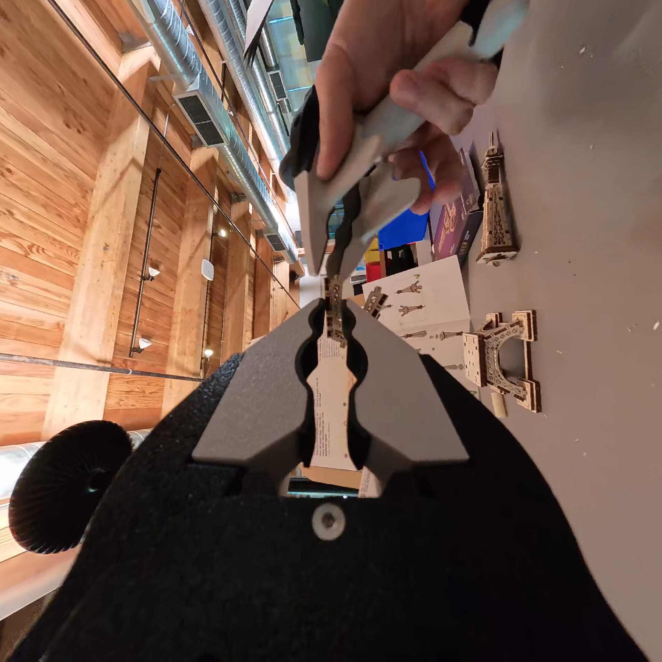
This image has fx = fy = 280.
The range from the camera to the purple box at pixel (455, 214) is 345 millimeters.
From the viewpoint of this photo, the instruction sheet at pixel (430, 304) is 403 millimeters away.
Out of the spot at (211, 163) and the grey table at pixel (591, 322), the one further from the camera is the spot at (211, 163).
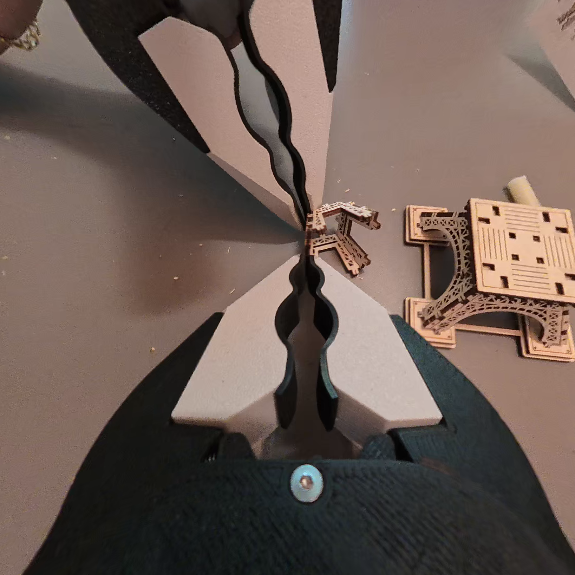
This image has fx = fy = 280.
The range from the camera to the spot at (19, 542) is 132 millimeters.
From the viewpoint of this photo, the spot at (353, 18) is 233 millimeters away.
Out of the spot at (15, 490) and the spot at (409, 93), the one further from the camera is the spot at (409, 93).
